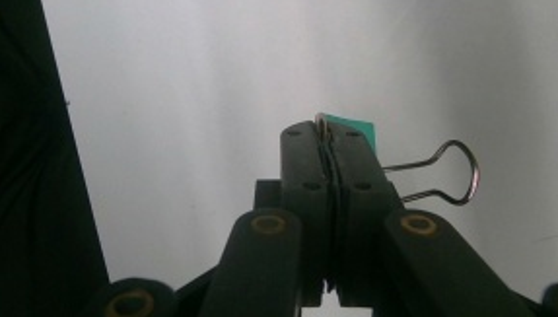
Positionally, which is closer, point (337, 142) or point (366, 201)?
point (366, 201)

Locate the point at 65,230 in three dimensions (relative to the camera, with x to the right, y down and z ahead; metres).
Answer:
(-0.160, 0.054, 0.318)

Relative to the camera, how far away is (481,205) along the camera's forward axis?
209mm

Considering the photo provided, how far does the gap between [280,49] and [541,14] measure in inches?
5.11

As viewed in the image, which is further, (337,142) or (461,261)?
(337,142)

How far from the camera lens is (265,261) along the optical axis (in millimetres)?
67

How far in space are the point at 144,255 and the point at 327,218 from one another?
0.524 ft

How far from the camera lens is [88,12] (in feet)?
0.712

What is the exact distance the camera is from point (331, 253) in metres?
0.088

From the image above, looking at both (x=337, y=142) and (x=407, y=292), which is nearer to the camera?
(x=407, y=292)

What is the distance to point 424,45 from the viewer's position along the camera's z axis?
20.8cm

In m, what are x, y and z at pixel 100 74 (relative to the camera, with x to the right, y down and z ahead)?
(-0.092, -0.043, 0.218)

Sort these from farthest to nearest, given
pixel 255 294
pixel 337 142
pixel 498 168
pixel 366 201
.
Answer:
pixel 498 168 > pixel 337 142 > pixel 366 201 > pixel 255 294

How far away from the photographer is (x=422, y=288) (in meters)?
0.061

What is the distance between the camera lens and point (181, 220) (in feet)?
0.715

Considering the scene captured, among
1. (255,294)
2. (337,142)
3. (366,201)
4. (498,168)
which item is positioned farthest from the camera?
(498,168)

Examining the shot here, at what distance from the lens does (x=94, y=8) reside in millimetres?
217

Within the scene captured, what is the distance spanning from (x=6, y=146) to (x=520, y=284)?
348 mm

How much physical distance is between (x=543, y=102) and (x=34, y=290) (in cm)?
34.8

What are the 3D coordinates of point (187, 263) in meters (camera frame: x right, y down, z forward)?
(-0.047, 0.054, 0.218)

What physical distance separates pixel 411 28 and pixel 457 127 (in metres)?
0.055

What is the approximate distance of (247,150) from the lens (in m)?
0.215

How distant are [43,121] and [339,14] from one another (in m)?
0.245
